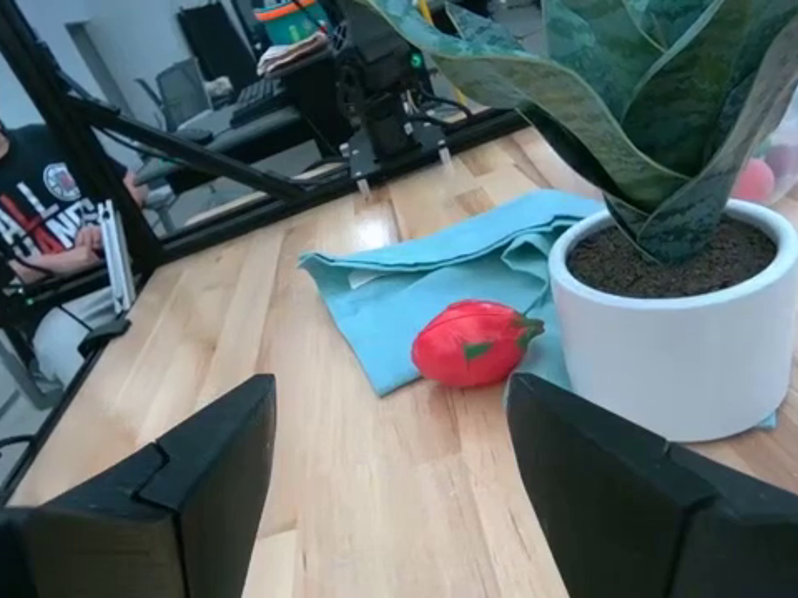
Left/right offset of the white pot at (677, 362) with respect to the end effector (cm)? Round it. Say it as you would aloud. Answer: Right: twelve centimetres.
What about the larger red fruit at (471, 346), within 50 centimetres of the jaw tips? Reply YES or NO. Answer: YES.
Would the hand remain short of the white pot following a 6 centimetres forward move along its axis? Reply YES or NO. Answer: YES.
